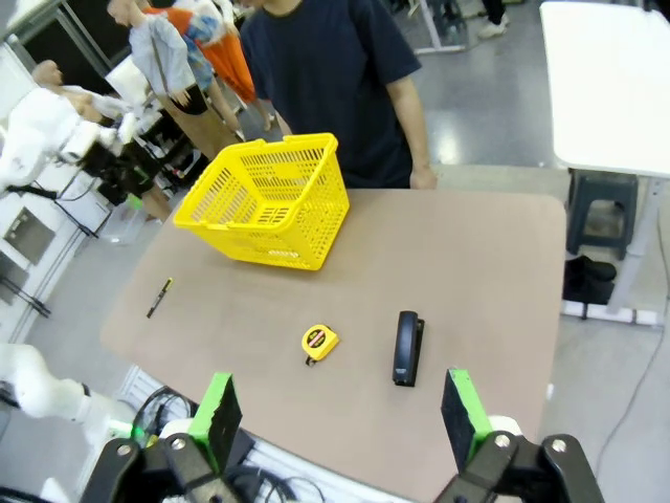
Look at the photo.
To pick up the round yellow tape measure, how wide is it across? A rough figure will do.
0.06 m
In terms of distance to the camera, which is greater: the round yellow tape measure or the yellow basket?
the yellow basket
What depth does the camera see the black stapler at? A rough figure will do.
0.59 m
